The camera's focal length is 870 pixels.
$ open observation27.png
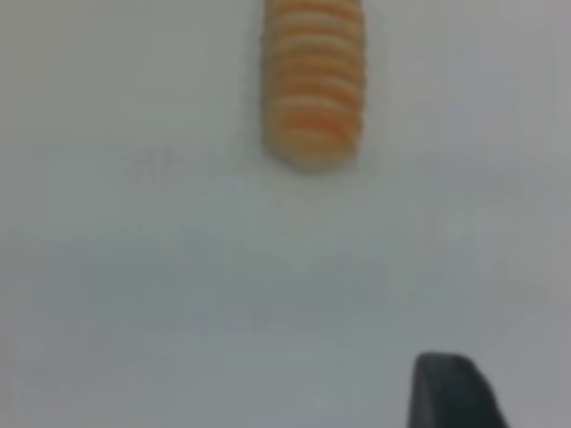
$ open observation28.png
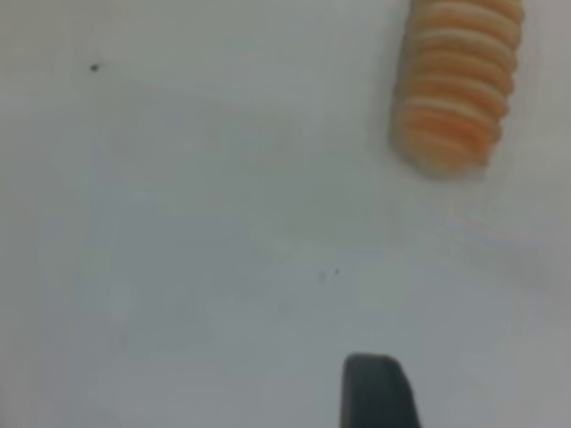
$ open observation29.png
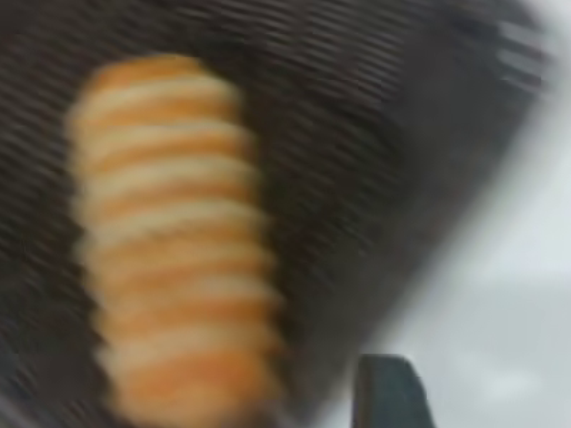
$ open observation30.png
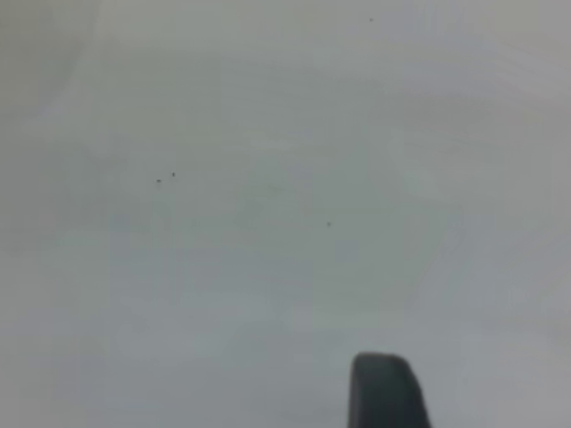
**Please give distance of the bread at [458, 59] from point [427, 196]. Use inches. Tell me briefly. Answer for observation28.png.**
The estimated distance from point [427, 196] to the bread at [458, 59] is 3.0 in.

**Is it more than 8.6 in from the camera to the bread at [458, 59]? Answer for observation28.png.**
yes

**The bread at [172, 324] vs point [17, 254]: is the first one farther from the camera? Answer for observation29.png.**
no

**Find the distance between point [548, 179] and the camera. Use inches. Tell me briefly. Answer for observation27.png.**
Point [548, 179] sits 21.0 in from the camera.

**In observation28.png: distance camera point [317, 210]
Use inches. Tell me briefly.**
Point [317, 210] is at a depth of 19.3 in.

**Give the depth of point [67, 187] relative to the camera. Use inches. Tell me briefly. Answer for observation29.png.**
The depth of point [67, 187] is 14.6 in.

